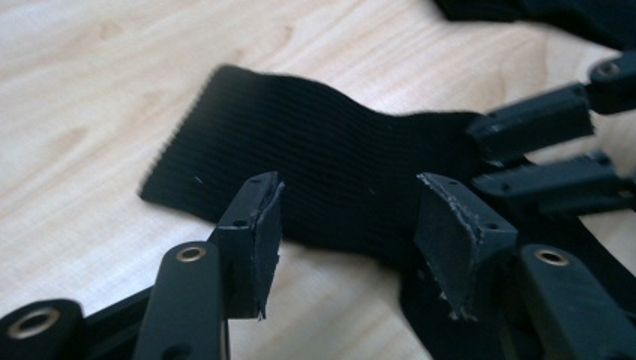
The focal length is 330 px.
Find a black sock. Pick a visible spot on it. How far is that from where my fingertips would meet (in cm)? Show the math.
Where the fingertips would meet: at (346, 201), depth ≈ 11.4 cm
Black sock: at (330, 161), depth ≈ 11.9 cm
Forward = object depth − fingertip depth = 11.9 − 11.4 = 0.5 cm
Right of the fingertips ≈ -0.5 cm
Down from the fingertips ≈ -1.4 cm
Straight-line distance = √(forward² + right² + down²) = √(0.5² + (-0.5)² + (-1.4)²) = 1.6 cm
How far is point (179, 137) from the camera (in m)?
0.14
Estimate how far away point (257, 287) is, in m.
0.07
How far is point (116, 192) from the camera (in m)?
0.13
